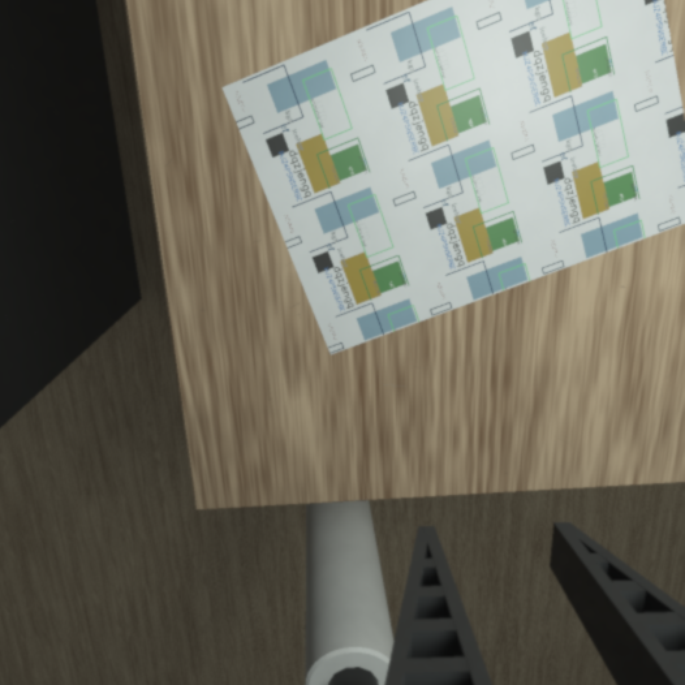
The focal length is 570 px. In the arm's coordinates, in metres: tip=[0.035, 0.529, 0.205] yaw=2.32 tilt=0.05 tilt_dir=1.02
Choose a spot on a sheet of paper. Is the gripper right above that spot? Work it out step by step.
Sheet of paper: at (470, 143)
Spot straight below the gripper: (375, 297)
Error right in the picture ≈ 0.067 m
Error up in the picture ≈ 0.110 m
Picture right, in the arm's axes = (cos(yaw), sin(yaw)) = (cos(2.32), sin(2.32)) = (-0.681, 0.732)
Picture up, in the arm's axes = (-sin(yaw), cos(yaw)) = (-0.732, -0.681)
Move = error right * picture right + error up * picture up = 0.067 * (-0.681, 0.732) + 0.110 * (-0.732, -0.681) = (-0.126, -0.026) m
New position = tip + move = (0.035, 0.529) + (-0.126, -0.026) = (-0.091, 0.503) m
Distance to move = sqrt((-0.126)^2 + (-0.026)^2) = 0.129 m
Lined up (within 0.02 m)? 0.129 >= 0.02, so no
